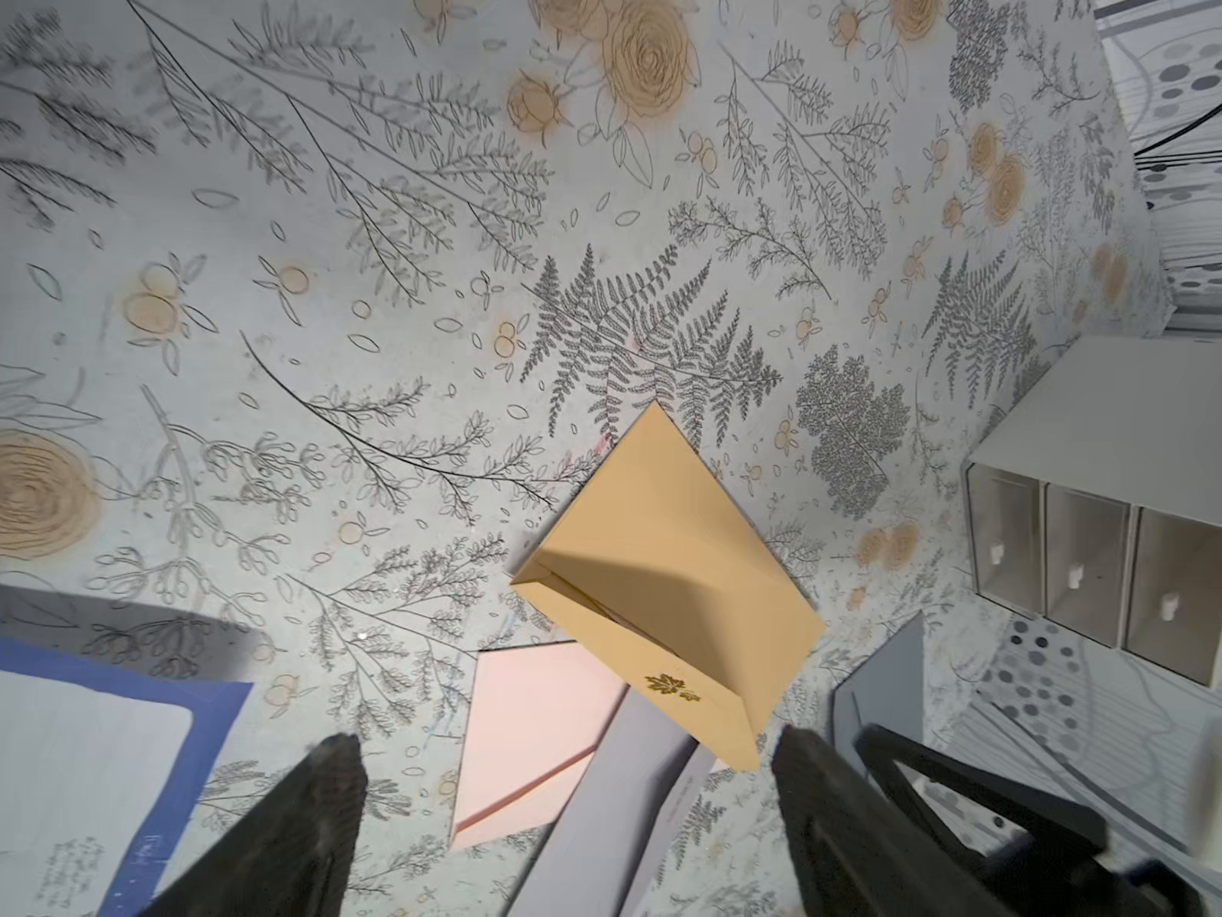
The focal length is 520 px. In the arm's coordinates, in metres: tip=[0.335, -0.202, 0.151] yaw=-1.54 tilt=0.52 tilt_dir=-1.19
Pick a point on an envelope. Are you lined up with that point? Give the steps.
Envelope: pixel (655, 575)
Spot straight below the gripper: (401, 499)
Offset right in the image ~ 0.128 m
Offset up in the image ~ -0.061 m
Image right, in the arm's axes = (cos(yaw), sin(yaw)) = (cos(-1.54), sin(-1.54)) = (0.031, -1.000)
Image up, in the arm's axes = (-sin(yaw), cos(yaw)) = (1.000, 0.031)
Move = offset right * image right + offset up * image up = 0.128 * (0.031, -1.000) + (-0.061) * (1.000, 0.031) = (-0.057, -0.130) m
Target = tip + move = (0.335, -0.202) + (-0.057, -0.130) = (0.278, -0.332) m
Length of the move = sqrt((-0.057)**2 + (-0.130)**2) = 0.142 m
Lined up (within 0.02 m)? 0.142 >= 0.02, so no
